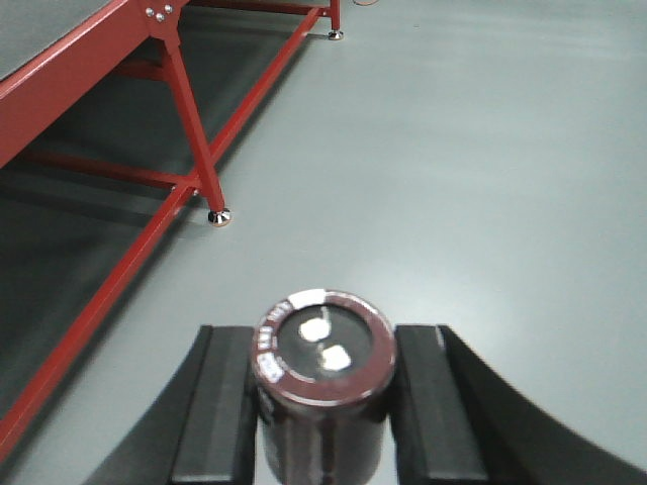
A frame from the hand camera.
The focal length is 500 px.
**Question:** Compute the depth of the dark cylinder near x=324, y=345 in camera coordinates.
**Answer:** Looks like 5 inches.

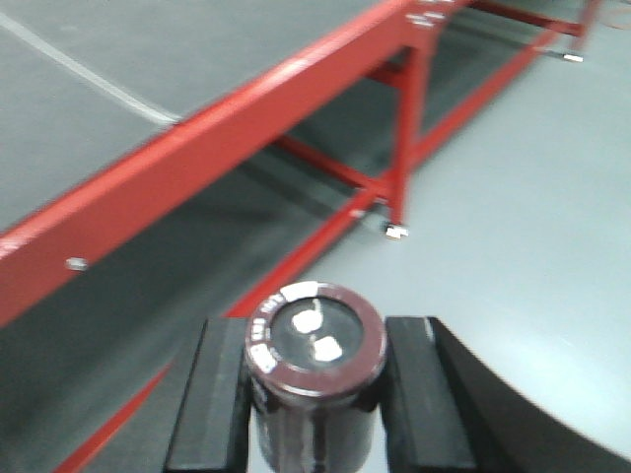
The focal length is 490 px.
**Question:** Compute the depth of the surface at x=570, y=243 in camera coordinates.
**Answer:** Looks like 57 inches.

